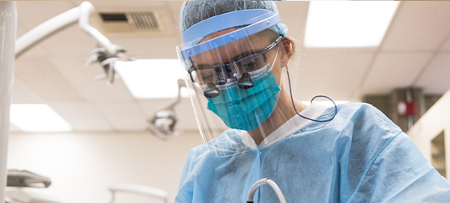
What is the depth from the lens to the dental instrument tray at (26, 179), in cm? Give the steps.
Opposite edges: (6, 178), (50, 179)
Actual size across the view ≈ 10.9 cm
Apparent size = √((50 - 6)² + (179 - 178)²) = 44 px
Focal length ≈ 390 px
Distance = focal length · actual size / apparent size = 390 · 10.9 / 44 = 96.6 cm
